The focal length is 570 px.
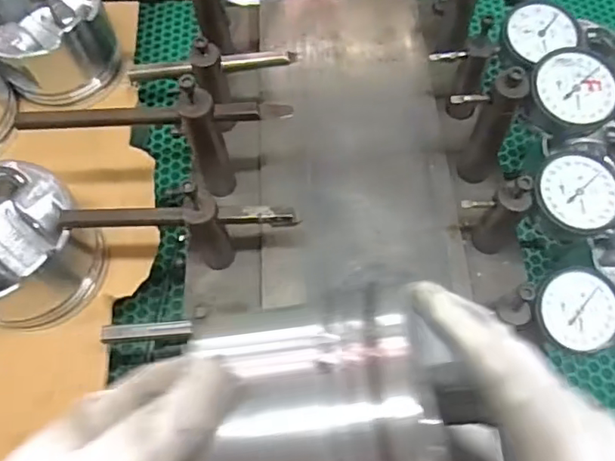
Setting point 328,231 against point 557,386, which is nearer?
point 557,386

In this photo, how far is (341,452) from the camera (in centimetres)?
17.3

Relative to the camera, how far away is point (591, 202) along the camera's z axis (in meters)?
0.36

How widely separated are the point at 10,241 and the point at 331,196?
9.56 inches

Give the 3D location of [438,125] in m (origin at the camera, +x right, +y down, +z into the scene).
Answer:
(0.108, -0.087, 0.466)

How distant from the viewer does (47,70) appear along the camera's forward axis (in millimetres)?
464

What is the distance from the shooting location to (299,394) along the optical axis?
18.0 cm

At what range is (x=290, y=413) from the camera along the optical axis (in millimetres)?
180

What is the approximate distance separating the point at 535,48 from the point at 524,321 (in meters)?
0.19

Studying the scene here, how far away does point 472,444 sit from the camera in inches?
8.05

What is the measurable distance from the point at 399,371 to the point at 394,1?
0.44 meters

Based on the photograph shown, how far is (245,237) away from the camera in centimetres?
43.3

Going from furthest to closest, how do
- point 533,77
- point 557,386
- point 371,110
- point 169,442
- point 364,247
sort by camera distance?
point 371,110
point 364,247
point 533,77
point 557,386
point 169,442

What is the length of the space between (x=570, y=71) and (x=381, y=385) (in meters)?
0.27

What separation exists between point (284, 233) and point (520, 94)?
189 mm

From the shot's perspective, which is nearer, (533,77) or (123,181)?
(533,77)

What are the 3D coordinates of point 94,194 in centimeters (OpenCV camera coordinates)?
(-17.8, -3.0, 47.4)

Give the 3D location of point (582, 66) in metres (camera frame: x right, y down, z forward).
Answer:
(0.174, -0.104, 0.355)

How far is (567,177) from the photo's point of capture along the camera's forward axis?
0.36 m

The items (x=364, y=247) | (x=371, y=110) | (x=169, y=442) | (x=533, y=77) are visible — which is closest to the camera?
(x=169, y=442)

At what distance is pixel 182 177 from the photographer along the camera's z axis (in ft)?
1.45

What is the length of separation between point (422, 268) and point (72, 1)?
1.180 feet

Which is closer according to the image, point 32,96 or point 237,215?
point 237,215
